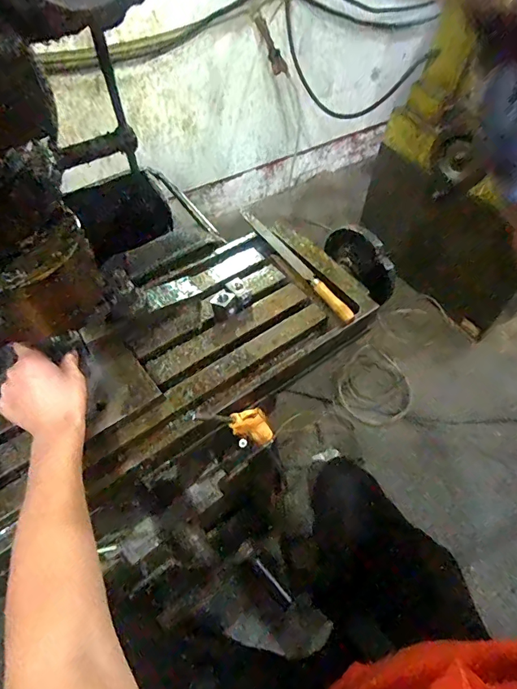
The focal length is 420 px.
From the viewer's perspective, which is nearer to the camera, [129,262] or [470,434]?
[129,262]

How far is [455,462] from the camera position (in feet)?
4.59

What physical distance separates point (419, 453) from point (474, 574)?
383mm

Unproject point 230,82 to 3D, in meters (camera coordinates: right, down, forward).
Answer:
(-0.106, -1.016, 1.633)

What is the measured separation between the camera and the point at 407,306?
65.66 inches

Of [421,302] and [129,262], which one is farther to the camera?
[421,302]

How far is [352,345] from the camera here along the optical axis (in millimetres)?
1533

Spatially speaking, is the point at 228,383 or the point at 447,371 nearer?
the point at 228,383

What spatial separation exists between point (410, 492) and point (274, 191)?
1594mm

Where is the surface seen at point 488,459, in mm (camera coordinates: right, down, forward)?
(777, 390, 1389)

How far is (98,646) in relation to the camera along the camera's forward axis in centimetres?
26.5

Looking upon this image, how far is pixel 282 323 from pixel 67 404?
29.0 centimetres

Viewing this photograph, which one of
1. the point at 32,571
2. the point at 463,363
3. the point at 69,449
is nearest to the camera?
the point at 32,571

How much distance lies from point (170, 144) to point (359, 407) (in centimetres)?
123.7

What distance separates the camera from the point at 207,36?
1464mm

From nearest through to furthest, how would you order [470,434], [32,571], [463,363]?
1. [32,571]
2. [470,434]
3. [463,363]

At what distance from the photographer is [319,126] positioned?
6.687 ft

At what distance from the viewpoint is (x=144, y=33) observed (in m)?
1.35

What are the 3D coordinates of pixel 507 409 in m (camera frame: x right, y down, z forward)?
(0.918, 0.238, 1.515)

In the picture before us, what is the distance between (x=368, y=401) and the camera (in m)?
1.48

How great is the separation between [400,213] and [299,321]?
4.292 ft

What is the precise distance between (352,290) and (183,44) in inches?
51.41

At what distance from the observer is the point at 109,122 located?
1.47m
